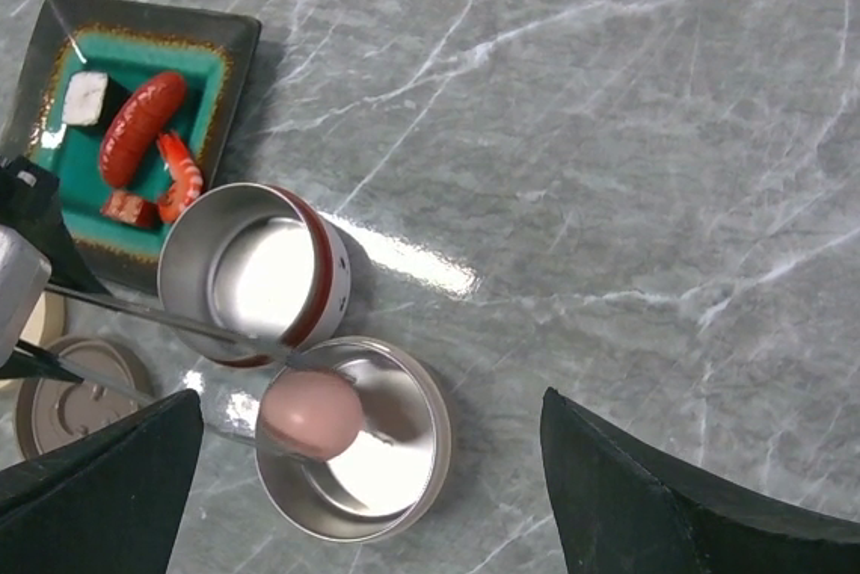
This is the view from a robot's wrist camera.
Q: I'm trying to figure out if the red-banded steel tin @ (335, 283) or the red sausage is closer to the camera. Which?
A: The red-banded steel tin
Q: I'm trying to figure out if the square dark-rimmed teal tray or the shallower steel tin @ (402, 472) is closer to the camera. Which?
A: The shallower steel tin
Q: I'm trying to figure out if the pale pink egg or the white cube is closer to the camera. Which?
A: The pale pink egg
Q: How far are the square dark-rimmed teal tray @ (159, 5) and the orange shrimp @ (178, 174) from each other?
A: ~13.8 cm
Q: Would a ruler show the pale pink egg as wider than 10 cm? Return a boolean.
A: False
